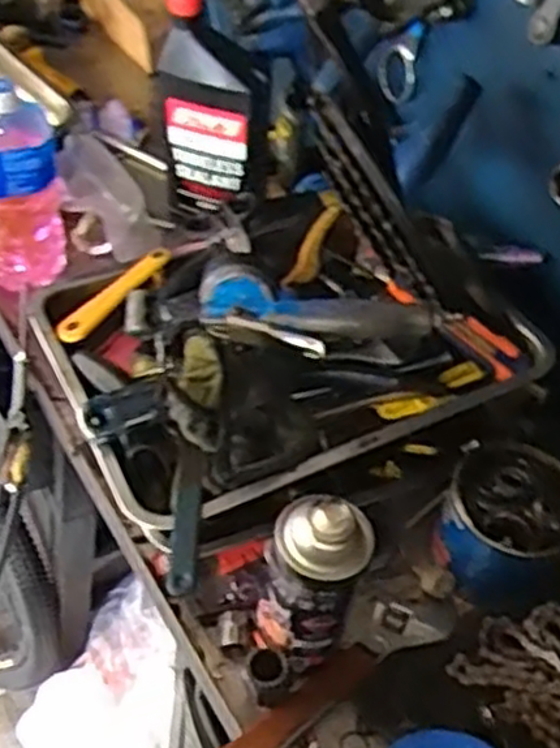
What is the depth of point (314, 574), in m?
0.613
